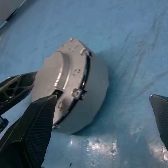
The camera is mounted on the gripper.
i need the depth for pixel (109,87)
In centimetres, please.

roughly 14.4 cm

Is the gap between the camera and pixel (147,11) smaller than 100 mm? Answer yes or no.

no

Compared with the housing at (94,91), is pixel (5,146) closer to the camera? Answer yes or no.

yes

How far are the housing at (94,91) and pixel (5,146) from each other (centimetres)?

roughly 7.8 cm

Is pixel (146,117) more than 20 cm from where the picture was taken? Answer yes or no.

no

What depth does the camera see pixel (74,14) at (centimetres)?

roughly 25.8 cm

